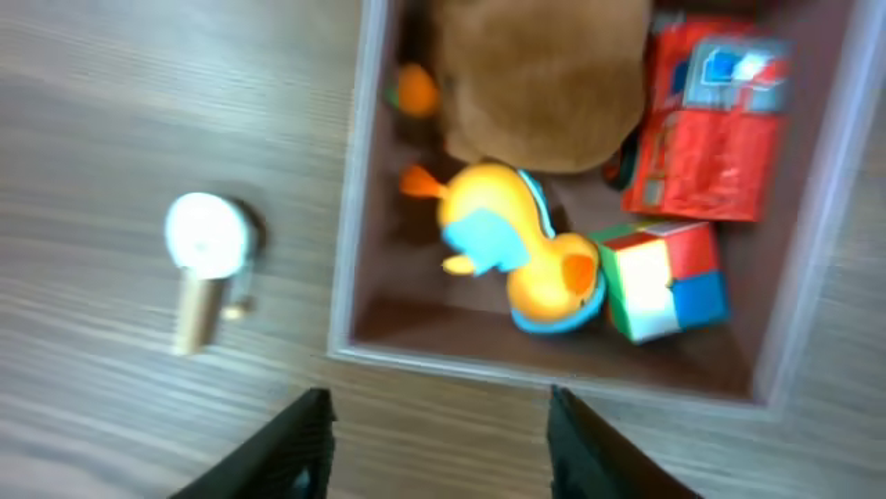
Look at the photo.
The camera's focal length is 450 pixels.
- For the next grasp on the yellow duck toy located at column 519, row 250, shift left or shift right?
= right
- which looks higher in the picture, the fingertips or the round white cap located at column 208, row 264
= The round white cap located at column 208, row 264
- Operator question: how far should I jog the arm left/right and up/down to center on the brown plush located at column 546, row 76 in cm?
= 4.1 right and 5.6 up
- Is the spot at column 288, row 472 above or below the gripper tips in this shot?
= Below
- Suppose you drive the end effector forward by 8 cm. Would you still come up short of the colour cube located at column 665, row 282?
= Yes
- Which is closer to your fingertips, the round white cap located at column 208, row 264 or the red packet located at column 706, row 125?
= red packet
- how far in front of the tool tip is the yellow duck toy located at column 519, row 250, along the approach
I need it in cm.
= 13.2
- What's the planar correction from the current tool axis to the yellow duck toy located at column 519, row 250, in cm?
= 3.9 right and 2.7 down
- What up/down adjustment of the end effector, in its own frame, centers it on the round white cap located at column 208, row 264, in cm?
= 5.2 down
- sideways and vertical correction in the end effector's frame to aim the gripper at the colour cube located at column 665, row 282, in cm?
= 11.0 right and 3.9 down
